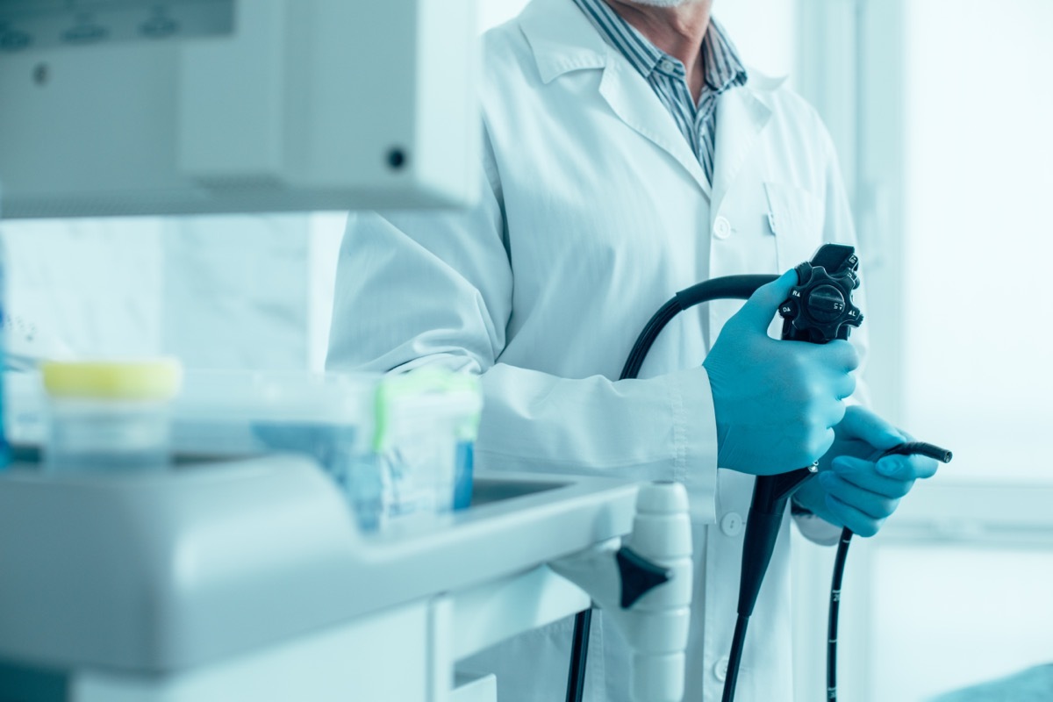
Q1. Before I do anything, I need to know how wide the blue latex glove @ (x=776, y=389) is.
A1. The blue latex glove @ (x=776, y=389): about 12.7 cm.

Q2. How wide is the clear plastic jar, so I know how far to open the claw?
A2. Around 7.0 cm across.

Q3. how big is the yellow container lid lengthwise
A3. Around 7.0 cm long.

Q4. Tell me how far it is between the blue latex glove @ (x=776, y=389) and the lab coat lapel @ (x=648, y=116).
A4. Around 40.2 cm.

